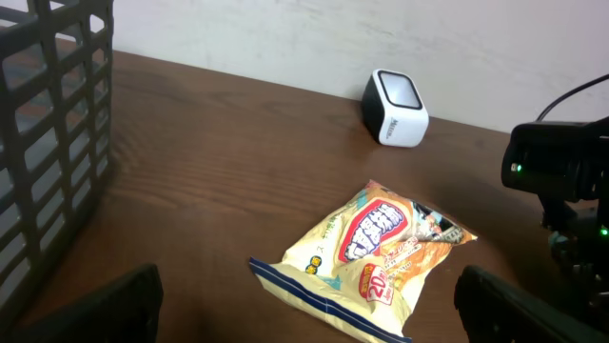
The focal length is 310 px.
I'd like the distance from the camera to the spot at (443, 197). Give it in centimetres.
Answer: 44.7
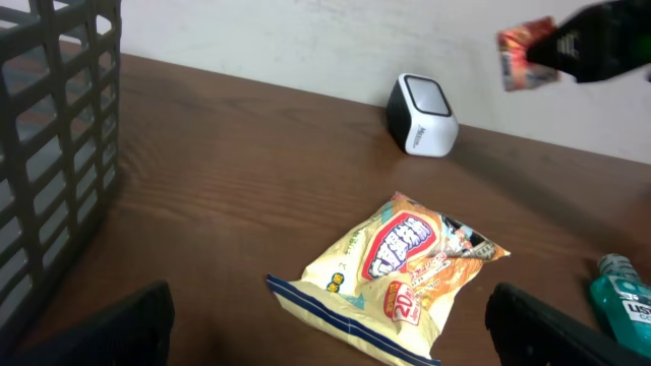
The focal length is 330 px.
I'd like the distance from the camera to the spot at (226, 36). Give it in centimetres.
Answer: 52.8
